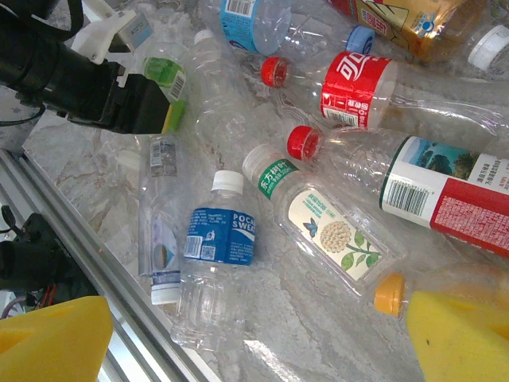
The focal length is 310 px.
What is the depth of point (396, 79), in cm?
26.0
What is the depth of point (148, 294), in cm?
35.6
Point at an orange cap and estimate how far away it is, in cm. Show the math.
Pixel: (390, 294)
Endpoints: (385, 313), (393, 274)
Apparent size = √((393 − 385)² + (313 − 274)²) = 40 px
Actual size ≈ 2.8 cm
Depth = focal length × actual size ÷ apparent size = 310 × 2.8 ÷ 40 = 21.7 cm
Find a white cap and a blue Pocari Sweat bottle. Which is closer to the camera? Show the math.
White cap: pixel (231, 181), depth ≈ 30.2 cm
Blue Pocari Sweat bottle: pixel (218, 252), depth ≈ 26.7 cm
Compare the depths: 26.7 < 30.2
Closer: blue Pocari Sweat bottle
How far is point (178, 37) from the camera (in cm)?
46.0
